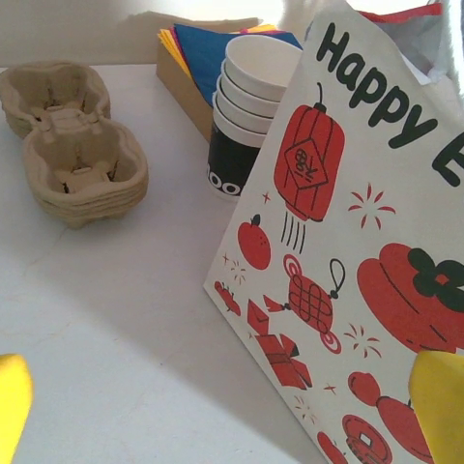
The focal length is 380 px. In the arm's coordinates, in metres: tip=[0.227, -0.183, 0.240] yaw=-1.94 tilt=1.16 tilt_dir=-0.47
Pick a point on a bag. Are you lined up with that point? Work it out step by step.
Bag: pixel (370, 251)
Where the gripper would land if lowered straight down: below the picture
Error right in the picture ≈ 0.082 m
Error up in the picture ≈ 0.076 m
Picture right, in the arm's axes = (cos(yaw), sin(yaw)) = (cos(-1.94), sin(-1.94)) = (-0.361, -0.933)
Picture up, in the arm's axes = (-sin(yaw), cos(yaw)) = (0.933, -0.361)
Move = error right × picture right + error up × picture up = 0.082 × (-0.361, -0.933) + 0.076 × (0.933, -0.361) = (0.041, -0.104) m
Target = tip + move = (0.227, -0.183) + (0.041, -0.104) = (0.268, -0.287) m
Distance to move = √(0.041² + (-0.104)²) = 0.112 m
Lined up (within 0.02 m)? 0.112 ≥ 0.02, so no
